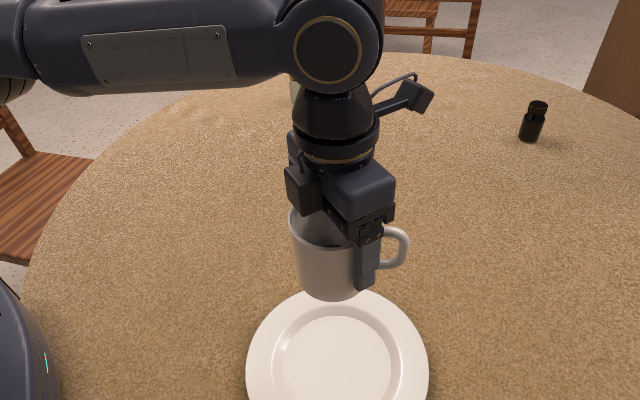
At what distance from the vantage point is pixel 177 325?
0.665m

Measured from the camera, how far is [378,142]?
3.313ft

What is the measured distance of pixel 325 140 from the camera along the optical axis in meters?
0.310

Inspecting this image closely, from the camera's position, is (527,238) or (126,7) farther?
(527,238)

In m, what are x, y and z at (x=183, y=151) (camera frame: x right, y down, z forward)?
(-0.341, -0.121, 1.029)

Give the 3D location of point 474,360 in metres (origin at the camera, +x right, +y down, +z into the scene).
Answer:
(0.223, 0.232, 0.595)

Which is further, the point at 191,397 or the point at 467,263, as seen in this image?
the point at 467,263

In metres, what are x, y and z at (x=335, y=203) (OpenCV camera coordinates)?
(0.012, 0.003, 0.329)

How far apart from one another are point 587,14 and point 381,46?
4214 millimetres

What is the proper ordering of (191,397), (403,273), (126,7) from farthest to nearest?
(403,273) > (191,397) > (126,7)

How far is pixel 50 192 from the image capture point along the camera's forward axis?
133.2 cm

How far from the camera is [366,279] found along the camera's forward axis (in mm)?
391

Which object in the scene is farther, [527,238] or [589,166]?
[589,166]

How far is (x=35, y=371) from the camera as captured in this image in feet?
1.733

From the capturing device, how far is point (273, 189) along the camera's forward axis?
2.956 ft

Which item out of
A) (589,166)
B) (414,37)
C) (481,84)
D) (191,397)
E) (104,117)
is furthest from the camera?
(414,37)

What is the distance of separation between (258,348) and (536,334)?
0.416m

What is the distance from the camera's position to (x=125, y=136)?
1.096 meters

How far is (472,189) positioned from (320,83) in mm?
678

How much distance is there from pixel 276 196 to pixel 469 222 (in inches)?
15.56

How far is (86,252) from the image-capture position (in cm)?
79.4

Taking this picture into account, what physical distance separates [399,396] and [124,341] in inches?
16.84

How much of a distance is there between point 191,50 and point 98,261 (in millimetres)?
645
